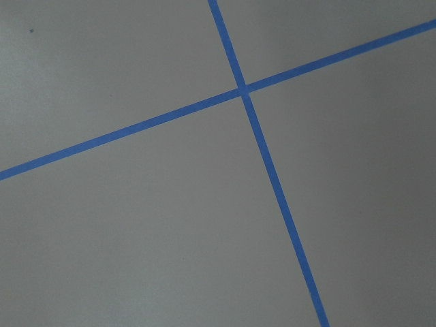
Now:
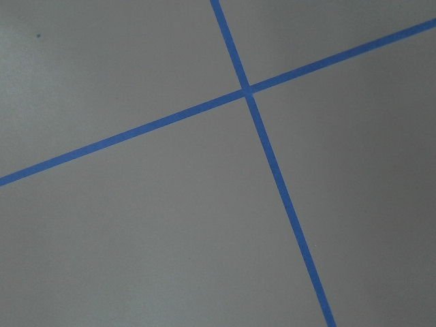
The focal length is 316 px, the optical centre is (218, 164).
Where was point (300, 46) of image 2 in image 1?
[297, 46]
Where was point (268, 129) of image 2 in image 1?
[263, 129]
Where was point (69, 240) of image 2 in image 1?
[61, 239]
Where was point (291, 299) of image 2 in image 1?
[285, 300]
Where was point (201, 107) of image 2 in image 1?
[196, 106]
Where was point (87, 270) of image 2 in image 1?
[79, 269]
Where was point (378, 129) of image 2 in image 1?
[374, 130]
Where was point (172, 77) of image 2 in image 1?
[168, 75]
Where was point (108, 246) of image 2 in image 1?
[101, 246]
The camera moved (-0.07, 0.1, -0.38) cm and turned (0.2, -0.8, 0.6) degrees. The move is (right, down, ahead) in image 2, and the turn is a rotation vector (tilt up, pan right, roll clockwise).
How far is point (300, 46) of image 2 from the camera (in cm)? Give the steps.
Match in image 1: (297, 46)
Lens distortion: small
Corrected for the turn = (297, 46) rotated by (-0.2, 0.8, -0.6) degrees = (300, 46)
Disparity in x = 300 - 300 = 0 px, too small to triangulate
Depth ≈ 38.1 cm
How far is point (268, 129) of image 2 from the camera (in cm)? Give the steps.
Match in image 1: (263, 129)
Lens distortion: small
Corrected for the turn = (263, 129) rotated by (-0.2, 0.8, -0.6) degrees = (267, 130)
Disparity in x = 267 - 268 = -1 px, too small to triangulate
Depth ≈ 38.3 cm
